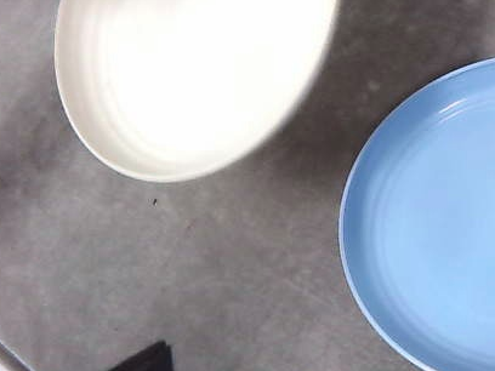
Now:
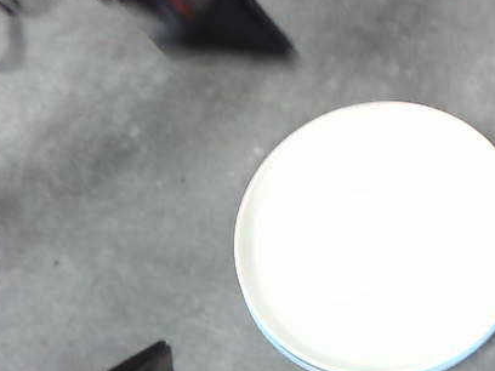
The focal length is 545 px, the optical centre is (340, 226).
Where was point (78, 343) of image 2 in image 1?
[170, 290]
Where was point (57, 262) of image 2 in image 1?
[156, 200]
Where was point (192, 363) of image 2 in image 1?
[282, 329]
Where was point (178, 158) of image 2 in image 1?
hidden
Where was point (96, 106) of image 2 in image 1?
hidden
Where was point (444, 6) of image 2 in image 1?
out of view
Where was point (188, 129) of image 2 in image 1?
hidden
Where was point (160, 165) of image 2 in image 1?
hidden
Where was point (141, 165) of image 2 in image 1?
hidden
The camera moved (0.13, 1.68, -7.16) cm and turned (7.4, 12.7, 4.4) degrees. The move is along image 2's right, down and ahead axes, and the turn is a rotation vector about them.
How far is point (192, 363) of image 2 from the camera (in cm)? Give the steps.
Match in image 1: (282, 329)
Lens distortion: small
With the camera's turn undone = (282, 329) rotated by (-7.4, -12.7, -4.4) degrees = (162, 421)
Shift in y = 421 - 363 = 58 px
Pixels from centre = 421 - 226 = 195 px
Depth = (focal length · move down - pixels from centre · move ahead) / shift = (545 · 1.68 - 195 · (-7.16)) / 58 = (915.6 - (-1396.2)) / 58 = 2311.8 / 58 = 39.9 cm
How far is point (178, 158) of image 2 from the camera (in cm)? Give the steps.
Match in image 1: hidden, so can't triangulate
Estimated depth ≈ 47.7 cm
